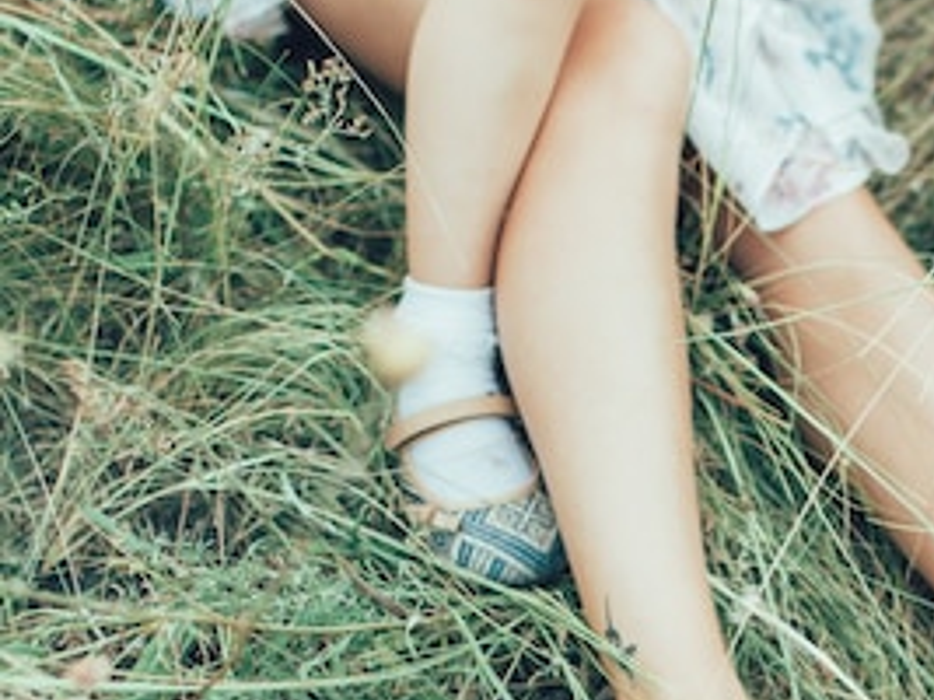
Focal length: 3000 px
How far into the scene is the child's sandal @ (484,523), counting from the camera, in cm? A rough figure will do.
172 cm.
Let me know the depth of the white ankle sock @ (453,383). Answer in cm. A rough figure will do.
173 cm.
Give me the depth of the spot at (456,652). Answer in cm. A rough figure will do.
168 cm.
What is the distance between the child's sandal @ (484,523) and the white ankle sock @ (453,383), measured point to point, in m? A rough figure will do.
0.08 m.
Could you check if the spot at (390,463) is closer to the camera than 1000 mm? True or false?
False.
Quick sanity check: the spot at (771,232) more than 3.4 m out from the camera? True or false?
False.
